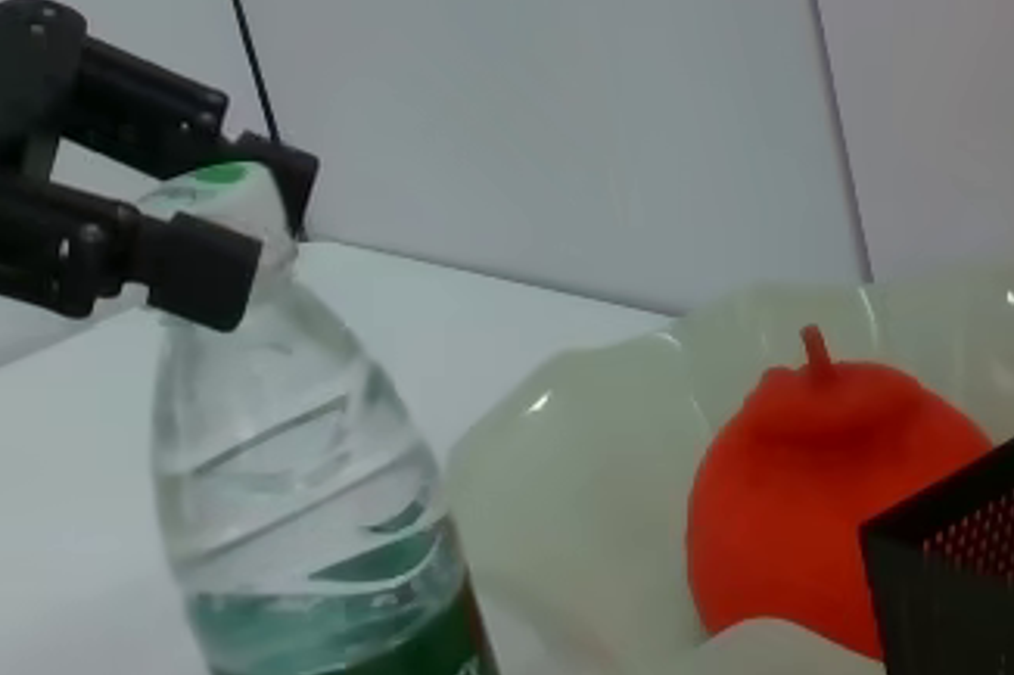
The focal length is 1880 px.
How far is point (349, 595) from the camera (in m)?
0.378
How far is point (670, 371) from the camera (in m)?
0.571
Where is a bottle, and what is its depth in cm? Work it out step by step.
Location: (337, 626)
Edges: (186, 602), (454, 520)
Span in the image = √((454 - 186)² + (602 - 520)²) = 280 px
Real span ≈ 5.8 cm
Distance = focal length × real span / span in the image = 1880 × 5.8 / 280 = 38.9 cm
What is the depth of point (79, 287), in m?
0.345
